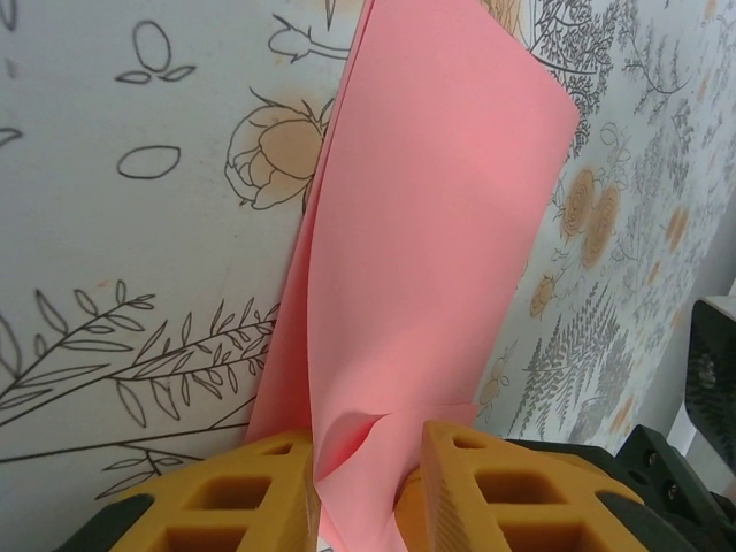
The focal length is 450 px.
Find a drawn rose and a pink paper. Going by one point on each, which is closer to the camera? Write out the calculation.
Drawn rose: pixel (599, 230), depth: about 21.1 cm
Pink paper: pixel (449, 140), depth: about 10.4 cm
Compare the depths: 10.4 < 21.1
Answer: pink paper
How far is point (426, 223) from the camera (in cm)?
10.8
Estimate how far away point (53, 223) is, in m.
0.054
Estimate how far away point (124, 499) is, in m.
0.064
